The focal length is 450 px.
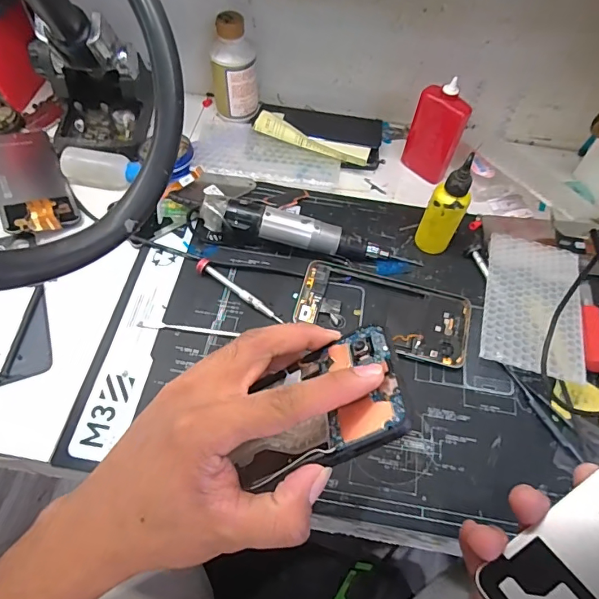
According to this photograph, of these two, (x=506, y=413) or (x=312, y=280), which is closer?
(x=506, y=413)

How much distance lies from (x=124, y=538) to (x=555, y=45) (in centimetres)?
58.5

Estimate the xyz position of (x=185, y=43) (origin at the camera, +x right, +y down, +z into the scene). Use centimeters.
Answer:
(-14.4, -32.4, 57.1)

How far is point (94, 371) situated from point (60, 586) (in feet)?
0.73

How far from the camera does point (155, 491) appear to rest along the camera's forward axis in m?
0.21

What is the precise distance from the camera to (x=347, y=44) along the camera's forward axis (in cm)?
52.1

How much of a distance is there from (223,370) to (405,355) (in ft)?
0.77

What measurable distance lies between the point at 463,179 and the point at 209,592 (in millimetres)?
533

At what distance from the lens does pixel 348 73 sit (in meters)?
0.55

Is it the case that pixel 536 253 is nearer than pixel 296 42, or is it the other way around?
pixel 536 253

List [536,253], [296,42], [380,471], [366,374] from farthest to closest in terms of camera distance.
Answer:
[296,42] > [536,253] > [380,471] > [366,374]

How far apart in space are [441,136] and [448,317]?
202mm

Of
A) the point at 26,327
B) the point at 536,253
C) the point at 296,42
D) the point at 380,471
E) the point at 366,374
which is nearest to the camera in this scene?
the point at 366,374

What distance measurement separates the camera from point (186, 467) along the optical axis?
0.21 metres

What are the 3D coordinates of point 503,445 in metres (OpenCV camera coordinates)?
(0.177, 0.126, 0.390)

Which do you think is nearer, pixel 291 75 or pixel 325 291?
pixel 325 291

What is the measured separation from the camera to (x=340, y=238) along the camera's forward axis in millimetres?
458

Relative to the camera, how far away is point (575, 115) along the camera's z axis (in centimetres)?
53.5

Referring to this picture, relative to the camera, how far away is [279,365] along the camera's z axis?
0.923ft

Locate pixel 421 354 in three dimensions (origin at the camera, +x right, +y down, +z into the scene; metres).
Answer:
(0.115, 0.052, 0.427)

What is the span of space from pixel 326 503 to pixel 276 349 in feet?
0.58

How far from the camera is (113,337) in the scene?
1.396 feet

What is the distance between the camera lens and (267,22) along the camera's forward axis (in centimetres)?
50.9
